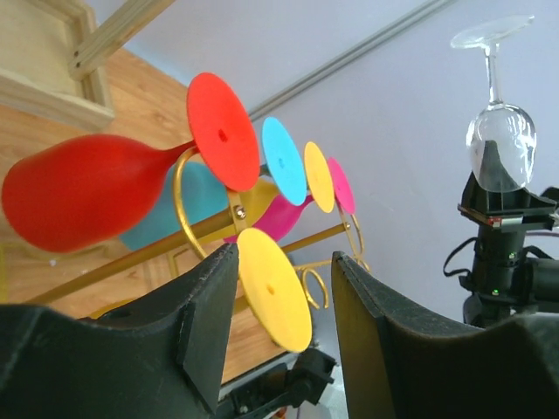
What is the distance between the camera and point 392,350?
0.064 metres

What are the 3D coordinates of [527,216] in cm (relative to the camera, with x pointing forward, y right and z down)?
(43.3, 31.2, 0.4)

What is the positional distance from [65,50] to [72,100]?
15.6cm

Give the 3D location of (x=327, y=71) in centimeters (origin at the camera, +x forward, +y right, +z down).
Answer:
(102.4, 12.7, -42.6)

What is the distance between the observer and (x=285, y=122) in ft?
3.574

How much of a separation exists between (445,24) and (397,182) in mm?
439

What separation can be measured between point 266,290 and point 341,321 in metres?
0.079

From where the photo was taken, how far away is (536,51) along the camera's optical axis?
0.787 meters

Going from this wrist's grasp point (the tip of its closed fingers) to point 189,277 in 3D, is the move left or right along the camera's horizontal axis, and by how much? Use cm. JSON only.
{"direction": "left", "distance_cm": 2.8}

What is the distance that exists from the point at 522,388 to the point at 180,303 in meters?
0.070

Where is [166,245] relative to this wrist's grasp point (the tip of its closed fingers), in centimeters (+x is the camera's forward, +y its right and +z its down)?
(7.8, -7.8, 0.4)

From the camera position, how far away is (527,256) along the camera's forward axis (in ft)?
1.571

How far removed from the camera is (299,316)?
0.670 feet

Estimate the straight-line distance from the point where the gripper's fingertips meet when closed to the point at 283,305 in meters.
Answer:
0.060

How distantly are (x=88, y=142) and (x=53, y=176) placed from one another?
31 mm

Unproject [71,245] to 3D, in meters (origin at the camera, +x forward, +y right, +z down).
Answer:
(0.251, -0.159, 0.025)

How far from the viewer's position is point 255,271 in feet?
0.616

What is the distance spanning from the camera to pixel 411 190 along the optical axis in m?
0.883

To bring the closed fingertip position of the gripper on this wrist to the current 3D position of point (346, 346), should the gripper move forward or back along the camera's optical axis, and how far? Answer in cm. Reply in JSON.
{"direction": "back", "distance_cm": 4.0}

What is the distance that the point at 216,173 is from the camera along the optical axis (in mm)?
188

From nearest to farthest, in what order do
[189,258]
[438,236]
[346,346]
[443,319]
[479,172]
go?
1. [443,319]
2. [346,346]
3. [479,172]
4. [189,258]
5. [438,236]

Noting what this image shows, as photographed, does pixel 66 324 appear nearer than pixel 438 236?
Yes

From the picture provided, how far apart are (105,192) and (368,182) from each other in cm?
80.2

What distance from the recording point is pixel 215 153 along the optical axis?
194 mm

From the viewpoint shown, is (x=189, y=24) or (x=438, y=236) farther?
(x=438, y=236)

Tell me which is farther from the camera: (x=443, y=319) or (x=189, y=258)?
(x=189, y=258)

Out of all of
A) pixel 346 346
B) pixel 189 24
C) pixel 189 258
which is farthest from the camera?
pixel 189 24
